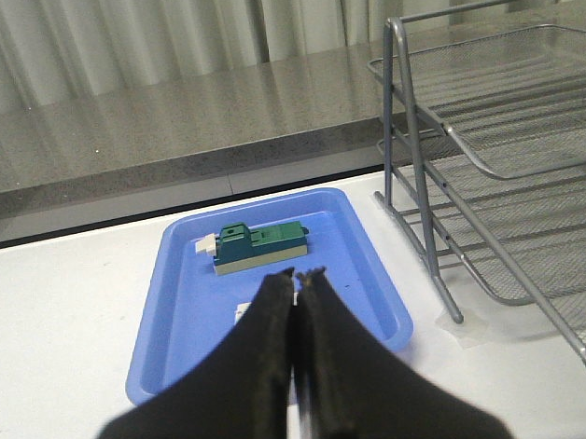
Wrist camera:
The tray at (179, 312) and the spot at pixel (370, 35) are 95 centimeters apart.
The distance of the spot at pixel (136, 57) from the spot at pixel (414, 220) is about 89 centimeters.
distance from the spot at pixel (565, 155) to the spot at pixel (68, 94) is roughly 121 centimeters
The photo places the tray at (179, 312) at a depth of 53 centimeters.
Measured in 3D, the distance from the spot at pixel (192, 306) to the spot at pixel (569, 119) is 44 centimeters.
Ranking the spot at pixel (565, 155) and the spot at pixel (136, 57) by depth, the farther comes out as the spot at pixel (136, 57).
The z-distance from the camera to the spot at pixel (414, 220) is 59 centimeters.
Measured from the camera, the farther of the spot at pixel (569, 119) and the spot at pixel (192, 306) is the spot at pixel (192, 306).
